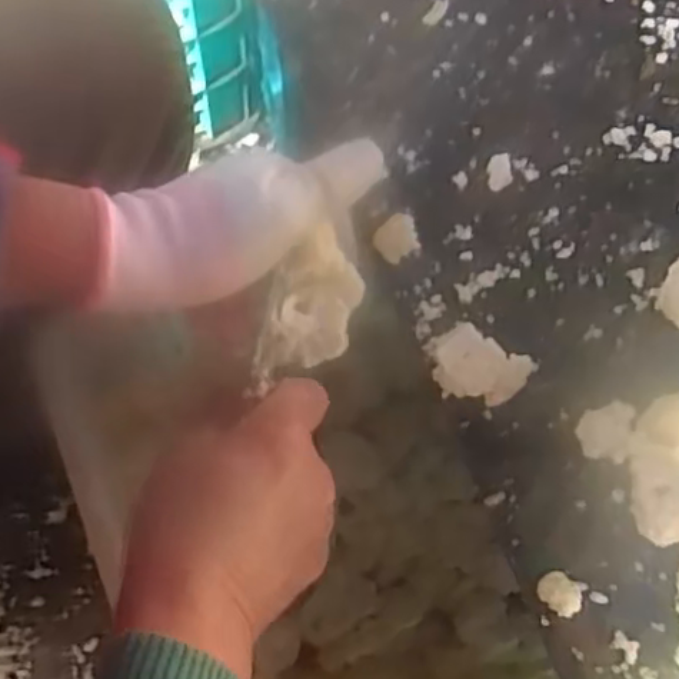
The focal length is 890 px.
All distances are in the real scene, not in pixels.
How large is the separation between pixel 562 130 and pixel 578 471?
0.590 feet

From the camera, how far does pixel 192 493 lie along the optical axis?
326 millimetres

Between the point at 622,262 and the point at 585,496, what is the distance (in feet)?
0.39

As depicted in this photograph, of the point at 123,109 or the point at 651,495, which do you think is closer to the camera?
the point at 651,495

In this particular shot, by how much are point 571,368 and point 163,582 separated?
0.733 feet

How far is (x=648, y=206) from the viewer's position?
46.2cm

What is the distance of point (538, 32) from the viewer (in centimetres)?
49.8

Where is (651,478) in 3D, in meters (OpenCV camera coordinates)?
(0.130, 0.058, 0.376)

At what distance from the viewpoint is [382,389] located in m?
0.64

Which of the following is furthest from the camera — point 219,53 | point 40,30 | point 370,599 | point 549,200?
point 219,53

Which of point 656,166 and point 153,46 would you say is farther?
point 656,166

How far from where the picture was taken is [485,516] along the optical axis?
668 millimetres

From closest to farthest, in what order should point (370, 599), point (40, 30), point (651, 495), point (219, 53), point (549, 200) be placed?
point (651, 495), point (40, 30), point (549, 200), point (370, 599), point (219, 53)

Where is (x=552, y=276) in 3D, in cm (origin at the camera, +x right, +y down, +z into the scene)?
(10.6, -3.1, 45.0)

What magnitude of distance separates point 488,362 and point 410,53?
7.32 inches

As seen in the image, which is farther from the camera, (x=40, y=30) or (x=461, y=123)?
(x=461, y=123)

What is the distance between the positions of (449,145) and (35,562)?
1.662ft

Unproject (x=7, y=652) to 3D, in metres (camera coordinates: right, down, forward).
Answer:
(-0.270, 0.255, 0.716)

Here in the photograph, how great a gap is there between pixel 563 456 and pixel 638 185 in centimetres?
14.9

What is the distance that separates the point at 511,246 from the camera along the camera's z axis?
0.46 metres

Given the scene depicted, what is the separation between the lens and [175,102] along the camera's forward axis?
17.33 inches

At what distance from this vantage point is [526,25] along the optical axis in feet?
1.64

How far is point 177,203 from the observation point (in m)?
0.35
